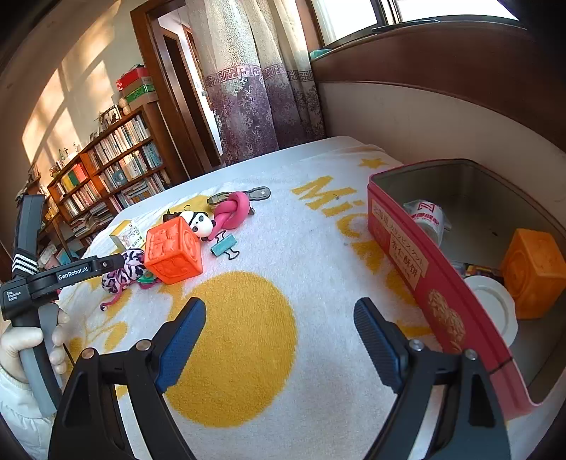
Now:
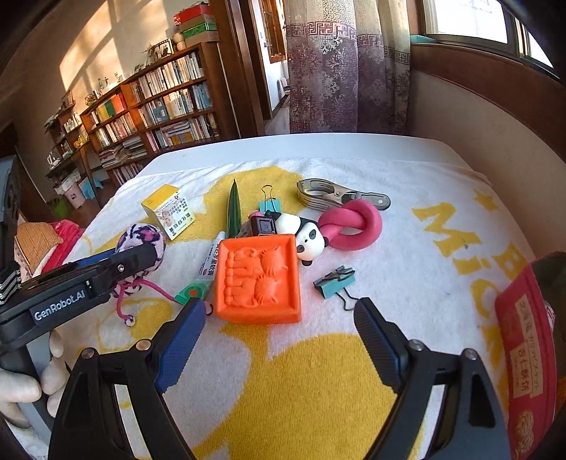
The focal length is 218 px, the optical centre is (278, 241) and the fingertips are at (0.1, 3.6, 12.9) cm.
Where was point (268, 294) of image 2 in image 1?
[169, 247]
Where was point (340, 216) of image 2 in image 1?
[222, 206]
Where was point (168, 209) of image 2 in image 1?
[126, 234]
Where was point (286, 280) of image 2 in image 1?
[177, 238]
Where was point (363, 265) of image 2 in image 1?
[245, 233]
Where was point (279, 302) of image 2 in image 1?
[174, 249]
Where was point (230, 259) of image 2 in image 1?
[152, 238]
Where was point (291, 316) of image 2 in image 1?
[188, 262]
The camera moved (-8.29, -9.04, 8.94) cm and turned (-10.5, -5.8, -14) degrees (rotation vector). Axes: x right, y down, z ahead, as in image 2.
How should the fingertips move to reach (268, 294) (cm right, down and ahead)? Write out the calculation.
Same point in image 1: (169, 247)
Lens distortion: small
Without the rotation = (169, 247) rotated by (10.5, 5.8, 14) degrees = (200, 184)
Disparity in y = 184 − 294 = -110 px
Pixels from centre = 184 − 241 = -57 px
Depth = (focal length × move down − pixels from centre × move ahead) / disparity = (218 × (-9.04) − (-57) × 8.94) / (-110) = (-1970.72 − (-509.58)) / (-110) = -1461.14 / (-110) = 13.3 cm
Right of the camera = (x − centre x) × depth / focal length = (268 − 278) × 13.3 / 218 = -0.6 cm
Down from the camera = (y − centre y) × depth / focal length = (294 − 241) × 13.3 / 218 = 3.2 cm
Offset = (right, down, depth) − fingertips = (-0.6, 3.2, 13.3) − (0.1, 3.6, 12.9) = (-0.7, -0.4, 0.4) cm
If I closed now, would that point be between the fingertips? yes
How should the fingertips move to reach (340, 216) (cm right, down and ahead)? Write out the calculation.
Same point in image 1: (222, 206)
Lens distortion: small
Without the rotation = (222, 206) rotated by (10.5, 5.8, 14) degrees = (258, 154)
Disparity in x = 258 − 340 = -82 px
Pixels from centre = 258 − 278 = -20 px
Depth = (focal length × move right − pixels from centre × move ahead) / disparity = (218 × (-8.29) − (-20) × 8.94) / (-82) = (-1807.22 − (-178.8)) / (-82) = -1628.42 / (-82) = 19.9 cm
Right of the camera ≈ 5.9 cm
Down from the camera ≈ -2.4 cm
Offset = (right, down, depth) − fingertips = (5.9, -2.4, 19.9) − (0.1, 3.6, 12.9) = (5.8, -6.0, 7.0) cm
If I closed now, would that point be between the fingertips? no
